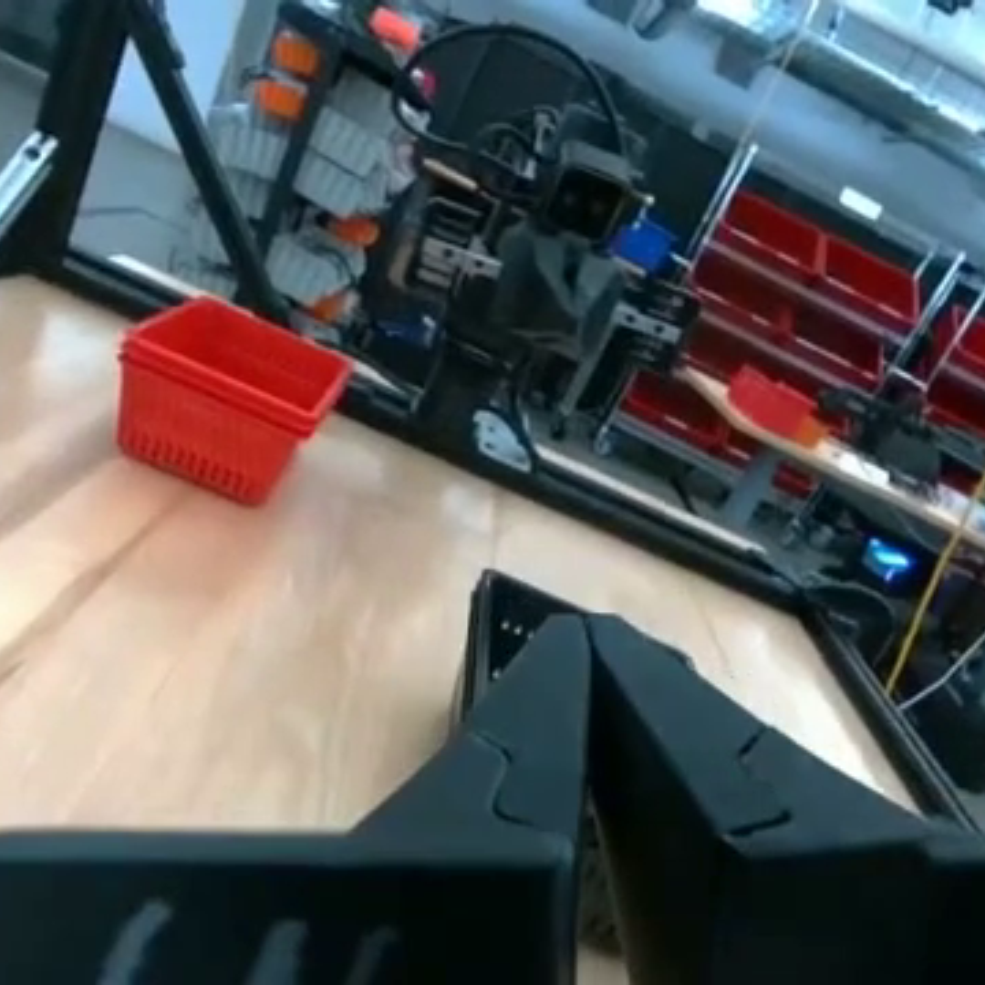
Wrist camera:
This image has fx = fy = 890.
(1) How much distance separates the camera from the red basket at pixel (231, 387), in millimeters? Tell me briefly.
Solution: The range from the camera to the red basket at pixel (231, 387) is 472 mm.
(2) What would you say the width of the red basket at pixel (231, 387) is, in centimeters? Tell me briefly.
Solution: The red basket at pixel (231, 387) is roughly 10.4 cm across.
